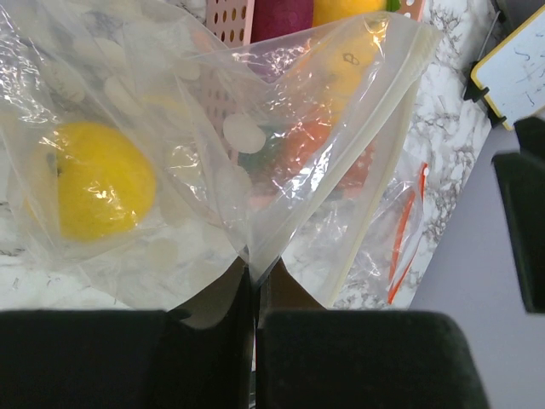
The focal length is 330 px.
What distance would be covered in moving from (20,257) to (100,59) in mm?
172

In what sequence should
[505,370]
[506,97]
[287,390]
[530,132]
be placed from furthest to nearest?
[505,370] → [506,97] → [530,132] → [287,390]

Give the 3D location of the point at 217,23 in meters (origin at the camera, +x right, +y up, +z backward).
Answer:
(-0.048, 0.154, -0.274)

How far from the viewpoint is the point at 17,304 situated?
0.279 metres

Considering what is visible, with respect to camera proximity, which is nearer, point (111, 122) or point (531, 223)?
point (531, 223)

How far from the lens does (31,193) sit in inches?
9.14

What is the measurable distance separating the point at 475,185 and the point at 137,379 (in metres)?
0.912

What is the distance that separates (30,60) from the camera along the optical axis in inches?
9.17

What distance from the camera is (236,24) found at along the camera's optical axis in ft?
0.800

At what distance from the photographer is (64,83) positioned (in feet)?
0.820

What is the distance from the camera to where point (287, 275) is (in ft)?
0.339

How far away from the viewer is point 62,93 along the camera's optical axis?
9.89 inches

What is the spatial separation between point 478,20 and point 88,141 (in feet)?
2.131

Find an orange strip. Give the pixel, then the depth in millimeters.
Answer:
(397, 244), 615 millimeters

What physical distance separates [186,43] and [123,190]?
0.141 m

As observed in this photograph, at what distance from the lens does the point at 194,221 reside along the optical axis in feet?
1.112

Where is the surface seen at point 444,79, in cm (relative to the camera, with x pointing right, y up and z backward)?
(28.8, 22.1, -56.7)

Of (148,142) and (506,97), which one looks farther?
(506,97)

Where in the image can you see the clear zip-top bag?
[255, 170]
